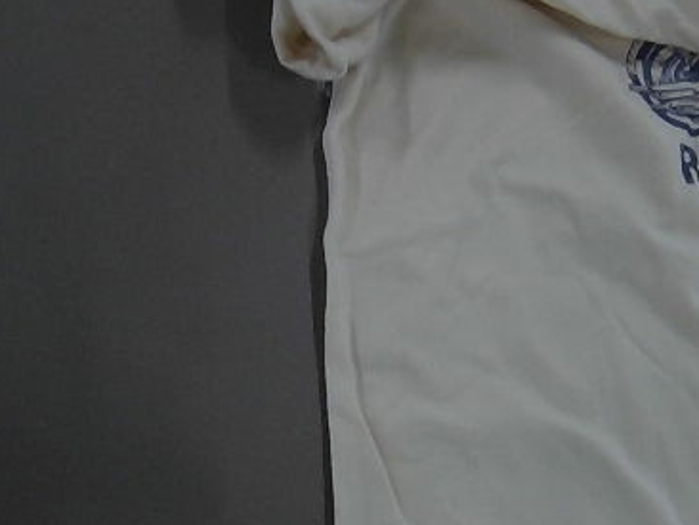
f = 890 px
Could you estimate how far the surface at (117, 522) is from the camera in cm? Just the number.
26.6
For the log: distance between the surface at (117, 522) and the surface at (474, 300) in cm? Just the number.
13.5
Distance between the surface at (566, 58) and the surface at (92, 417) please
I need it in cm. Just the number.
21.2
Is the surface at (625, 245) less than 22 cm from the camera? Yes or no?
No
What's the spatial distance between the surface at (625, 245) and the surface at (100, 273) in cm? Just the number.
17.9
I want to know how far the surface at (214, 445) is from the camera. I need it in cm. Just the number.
27.7
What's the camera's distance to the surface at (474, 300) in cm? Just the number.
30.2
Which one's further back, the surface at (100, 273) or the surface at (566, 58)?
surface at (566, 58)
